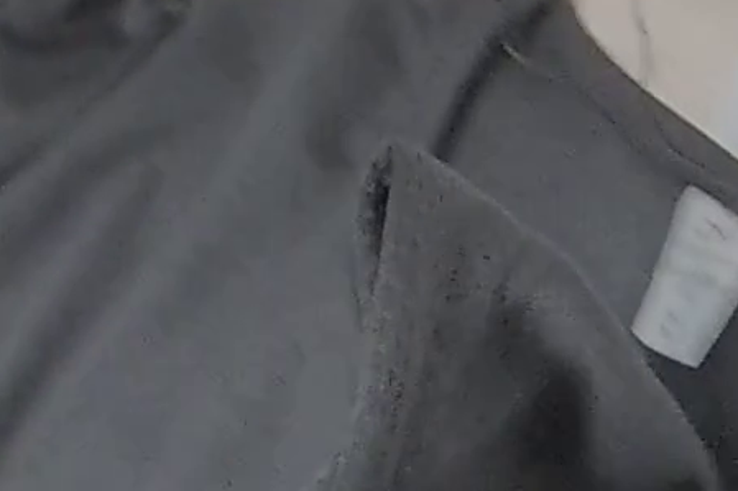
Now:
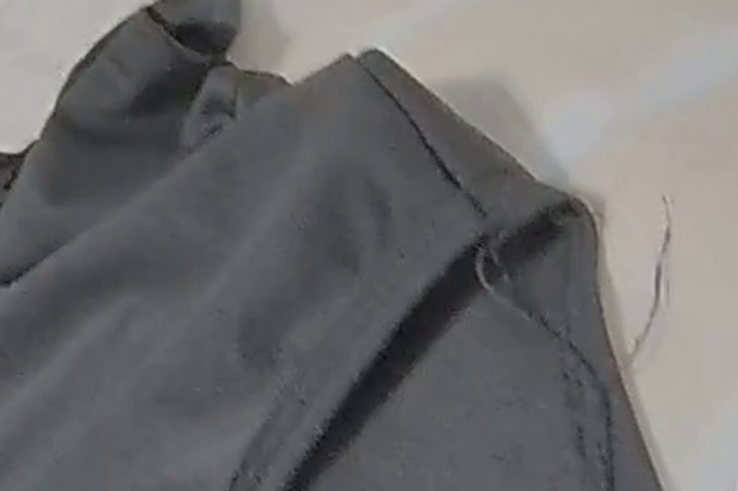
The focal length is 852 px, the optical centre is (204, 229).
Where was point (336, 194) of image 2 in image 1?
[377, 10]
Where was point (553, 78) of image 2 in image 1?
out of view
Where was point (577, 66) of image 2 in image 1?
out of view
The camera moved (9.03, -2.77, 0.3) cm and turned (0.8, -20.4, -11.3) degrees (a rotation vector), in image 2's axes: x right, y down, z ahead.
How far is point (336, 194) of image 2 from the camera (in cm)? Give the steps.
In image 1: (377, 10)
Lens distortion: small
Corrected for the turn = (377, 10) rotated by (-0.8, 20.4, 11.3) degrees = (779, 65)
Parallax in x = 779 − 336 = 443 px
Pixels from centre = 779 − 204 = 575 px
Depth = (focal length × move right − pixels from centre × move ahead) ÷ parallax = (852 × 9.03 − 575 × 0.3) ÷ 443 = (7693.56 − 172.5) ÷ 443 = 7521.06 ÷ 443 = 17.0 cm
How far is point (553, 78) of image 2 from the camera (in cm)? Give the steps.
In image 1: out of view, so can't triangulate
Depth ≈ 17.9 cm
